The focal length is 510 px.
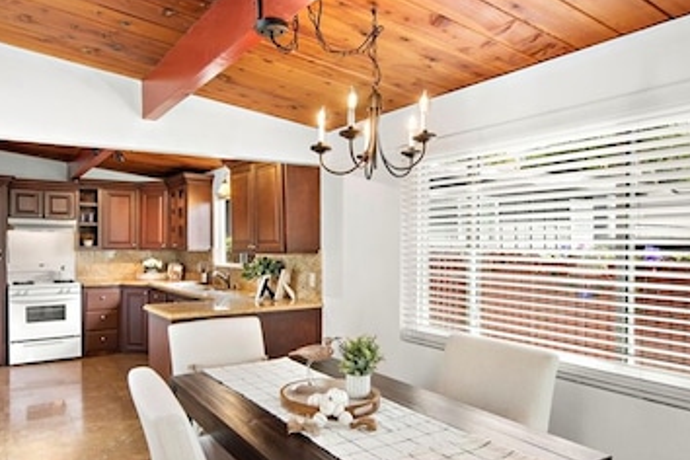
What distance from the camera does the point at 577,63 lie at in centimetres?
242

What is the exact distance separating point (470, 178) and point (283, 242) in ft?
5.37

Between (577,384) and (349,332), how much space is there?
1721mm

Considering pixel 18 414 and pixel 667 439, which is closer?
pixel 667 439

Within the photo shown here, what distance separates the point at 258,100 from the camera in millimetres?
3375

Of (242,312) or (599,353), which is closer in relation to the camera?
(599,353)

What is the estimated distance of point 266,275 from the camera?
13.6 feet

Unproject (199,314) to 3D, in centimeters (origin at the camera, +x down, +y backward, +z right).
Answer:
(59, -337, -102)

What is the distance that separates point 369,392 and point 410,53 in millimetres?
1598

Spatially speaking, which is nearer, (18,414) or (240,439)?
(240,439)

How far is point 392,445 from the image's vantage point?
1.55 metres

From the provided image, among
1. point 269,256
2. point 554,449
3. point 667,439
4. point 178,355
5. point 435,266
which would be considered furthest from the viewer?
point 269,256

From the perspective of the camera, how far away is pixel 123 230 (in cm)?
602

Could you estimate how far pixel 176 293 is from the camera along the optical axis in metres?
5.11

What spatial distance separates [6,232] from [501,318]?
5.17 meters

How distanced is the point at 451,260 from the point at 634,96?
4.07 ft

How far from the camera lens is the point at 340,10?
2.15 m

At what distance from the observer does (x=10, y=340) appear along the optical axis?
502 centimetres

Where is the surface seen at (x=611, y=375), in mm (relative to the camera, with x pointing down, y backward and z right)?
(627, -2274, 1115)

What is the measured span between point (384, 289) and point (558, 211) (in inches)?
50.7

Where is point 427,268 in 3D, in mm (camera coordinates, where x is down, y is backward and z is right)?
(246, -3224, 494)

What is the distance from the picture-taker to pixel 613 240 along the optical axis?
7.60ft

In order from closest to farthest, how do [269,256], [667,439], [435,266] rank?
1. [667,439]
2. [435,266]
3. [269,256]
